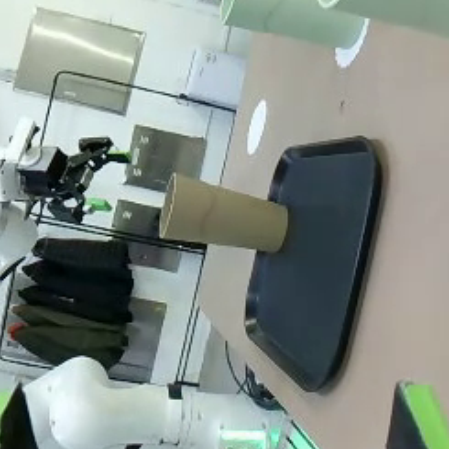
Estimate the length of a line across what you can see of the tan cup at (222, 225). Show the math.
Real size ≈ 7.1 cm
Opposite edges: (217, 245), (232, 192)
Size in the image = √((232 - 217)² + (245 - 192)²) = 55 px
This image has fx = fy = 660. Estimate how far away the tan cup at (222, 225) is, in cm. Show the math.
Depth = focal length × real size / size in the image = 660 × 7.1 / 55 = 85.2 cm
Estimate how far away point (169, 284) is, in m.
4.636
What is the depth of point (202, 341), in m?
4.708
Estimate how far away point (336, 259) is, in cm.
68.1
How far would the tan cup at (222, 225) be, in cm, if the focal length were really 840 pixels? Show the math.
Depth = focal length × real size / size in the image = 840 × 7.1 / 55 = 108.4 cm
